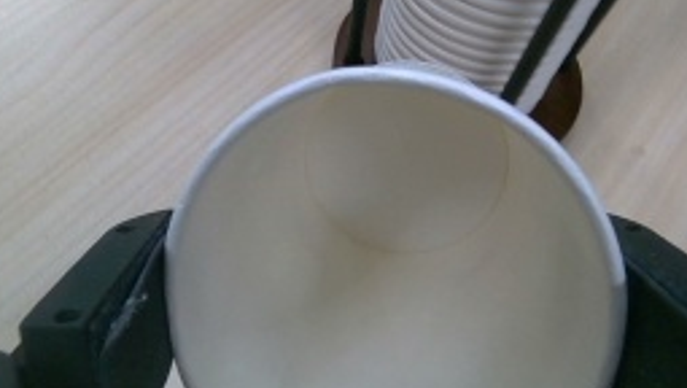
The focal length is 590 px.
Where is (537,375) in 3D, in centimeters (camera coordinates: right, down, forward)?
(2.9, 2.7, 8.9)

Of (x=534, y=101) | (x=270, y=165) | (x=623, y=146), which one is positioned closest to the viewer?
(x=270, y=165)

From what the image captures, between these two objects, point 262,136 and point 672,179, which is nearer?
point 262,136

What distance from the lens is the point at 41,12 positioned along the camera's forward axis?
0.252 m

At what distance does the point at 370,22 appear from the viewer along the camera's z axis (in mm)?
254

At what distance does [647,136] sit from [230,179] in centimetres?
23.0

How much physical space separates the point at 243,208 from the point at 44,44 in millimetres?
193

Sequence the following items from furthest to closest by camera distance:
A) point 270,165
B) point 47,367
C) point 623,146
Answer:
point 623,146 → point 270,165 → point 47,367

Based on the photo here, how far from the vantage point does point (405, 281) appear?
0.443ft

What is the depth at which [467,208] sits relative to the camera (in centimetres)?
14.0

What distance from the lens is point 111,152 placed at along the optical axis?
0.225 metres

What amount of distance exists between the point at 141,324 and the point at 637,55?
0.919 ft

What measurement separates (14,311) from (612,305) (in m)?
0.188

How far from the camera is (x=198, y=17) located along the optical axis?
262 mm

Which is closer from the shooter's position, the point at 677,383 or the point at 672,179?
the point at 677,383

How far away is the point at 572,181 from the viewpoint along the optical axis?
76mm

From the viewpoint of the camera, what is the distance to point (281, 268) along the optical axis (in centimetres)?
11.9

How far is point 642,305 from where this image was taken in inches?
2.96

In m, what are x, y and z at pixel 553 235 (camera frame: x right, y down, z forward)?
(0.034, 0.007, 0.096)

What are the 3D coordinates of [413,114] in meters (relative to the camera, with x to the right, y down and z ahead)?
(0.016, -0.018, 0.133)

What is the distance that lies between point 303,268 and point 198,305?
0.039m

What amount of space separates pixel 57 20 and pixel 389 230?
18.9cm

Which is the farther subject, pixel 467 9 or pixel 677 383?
pixel 467 9
